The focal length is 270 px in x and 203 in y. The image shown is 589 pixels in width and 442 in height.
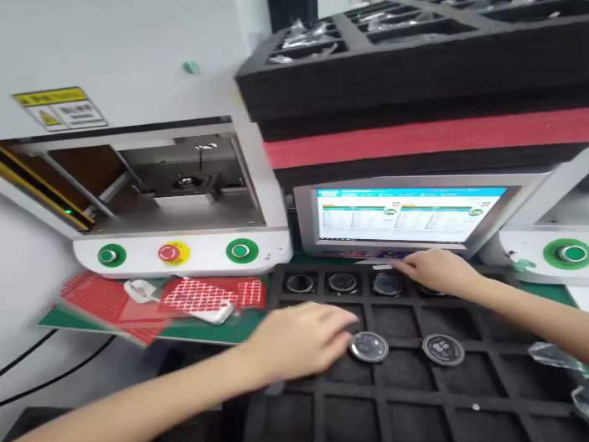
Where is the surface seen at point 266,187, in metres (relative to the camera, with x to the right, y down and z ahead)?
(-0.040, -0.060, 0.378)

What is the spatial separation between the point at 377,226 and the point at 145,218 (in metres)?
0.440

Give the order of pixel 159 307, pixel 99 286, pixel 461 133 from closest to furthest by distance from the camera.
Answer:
pixel 461 133 → pixel 159 307 → pixel 99 286

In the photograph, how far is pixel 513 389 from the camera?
0.281 meters

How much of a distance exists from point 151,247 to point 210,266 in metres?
0.134

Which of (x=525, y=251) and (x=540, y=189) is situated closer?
(x=540, y=189)

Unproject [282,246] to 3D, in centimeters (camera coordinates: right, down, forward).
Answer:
(-2.2, 5.9, 45.3)

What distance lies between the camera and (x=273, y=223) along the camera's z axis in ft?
1.438

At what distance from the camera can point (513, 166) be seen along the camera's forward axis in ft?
1.035

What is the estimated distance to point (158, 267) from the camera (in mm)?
475

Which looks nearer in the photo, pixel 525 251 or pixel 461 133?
pixel 461 133

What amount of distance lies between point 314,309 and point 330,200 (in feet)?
0.639

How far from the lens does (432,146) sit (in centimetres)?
28.0

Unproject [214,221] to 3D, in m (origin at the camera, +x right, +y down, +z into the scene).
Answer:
(-0.156, 0.003, 0.513)

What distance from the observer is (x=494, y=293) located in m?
0.306

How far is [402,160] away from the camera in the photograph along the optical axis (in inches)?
12.04

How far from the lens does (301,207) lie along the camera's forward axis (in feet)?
1.283

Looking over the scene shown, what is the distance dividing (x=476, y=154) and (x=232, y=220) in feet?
1.253

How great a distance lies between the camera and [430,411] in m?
0.276

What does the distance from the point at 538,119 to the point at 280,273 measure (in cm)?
37.5

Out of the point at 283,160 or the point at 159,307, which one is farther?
the point at 159,307

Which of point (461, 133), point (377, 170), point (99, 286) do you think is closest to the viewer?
point (461, 133)

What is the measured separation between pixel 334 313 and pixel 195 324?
26.4 cm
